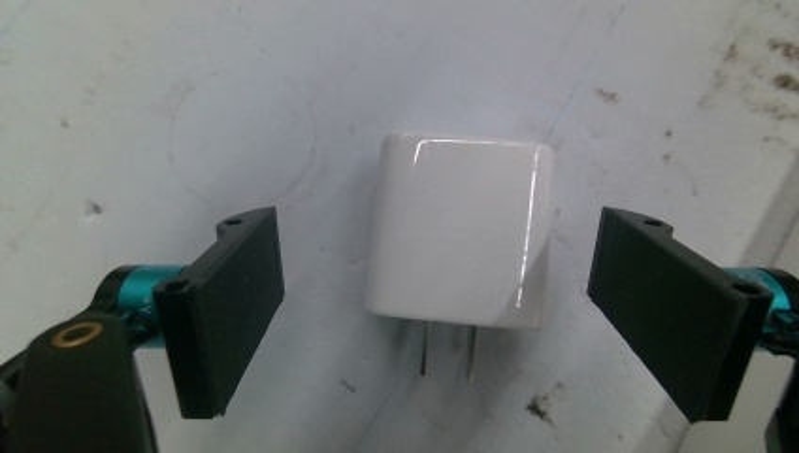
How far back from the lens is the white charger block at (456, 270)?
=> About 10.1 cm.
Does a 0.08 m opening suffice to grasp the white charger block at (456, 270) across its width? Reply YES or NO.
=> YES.
